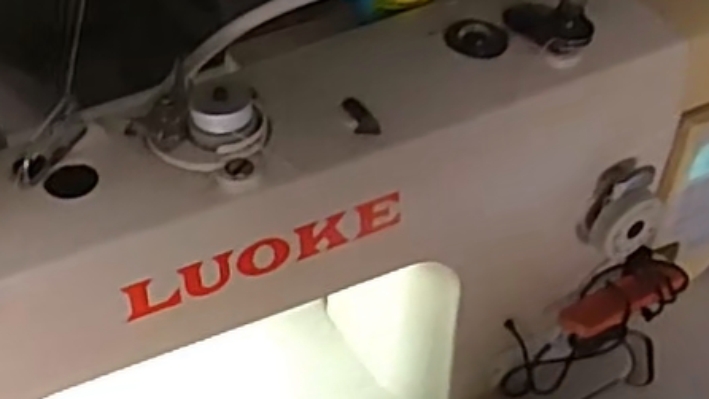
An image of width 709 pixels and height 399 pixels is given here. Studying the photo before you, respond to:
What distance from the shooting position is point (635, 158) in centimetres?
51.0

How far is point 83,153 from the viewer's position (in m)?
0.393

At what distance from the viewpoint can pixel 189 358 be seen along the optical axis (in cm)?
60.7

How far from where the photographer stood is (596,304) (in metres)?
0.546

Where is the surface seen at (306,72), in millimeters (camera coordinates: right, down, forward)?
(-22, -57, 437)

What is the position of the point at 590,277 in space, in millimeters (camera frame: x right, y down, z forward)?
(133, 44, 558)

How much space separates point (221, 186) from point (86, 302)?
6.9cm

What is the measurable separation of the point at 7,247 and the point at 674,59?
331 mm

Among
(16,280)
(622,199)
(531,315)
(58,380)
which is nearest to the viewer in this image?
(16,280)

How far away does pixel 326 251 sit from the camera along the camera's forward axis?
0.420 meters

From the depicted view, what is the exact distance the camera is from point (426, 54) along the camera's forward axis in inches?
18.11

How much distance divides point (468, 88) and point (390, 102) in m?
0.042

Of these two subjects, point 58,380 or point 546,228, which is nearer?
point 58,380

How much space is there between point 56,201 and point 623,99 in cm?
27.5

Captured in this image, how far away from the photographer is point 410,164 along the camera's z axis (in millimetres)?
422

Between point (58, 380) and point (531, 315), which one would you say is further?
point (531, 315)

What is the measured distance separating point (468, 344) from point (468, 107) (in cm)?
15.5

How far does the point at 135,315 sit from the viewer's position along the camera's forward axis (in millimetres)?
383

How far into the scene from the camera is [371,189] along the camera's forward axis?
420mm

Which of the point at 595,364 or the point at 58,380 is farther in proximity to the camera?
the point at 595,364

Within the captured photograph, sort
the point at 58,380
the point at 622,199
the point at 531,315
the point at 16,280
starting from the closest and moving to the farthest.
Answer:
the point at 16,280
the point at 58,380
the point at 622,199
the point at 531,315

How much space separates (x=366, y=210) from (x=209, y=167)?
74 mm

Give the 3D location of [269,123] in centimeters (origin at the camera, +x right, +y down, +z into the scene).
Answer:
(-3.6, -3.2, 41.2)
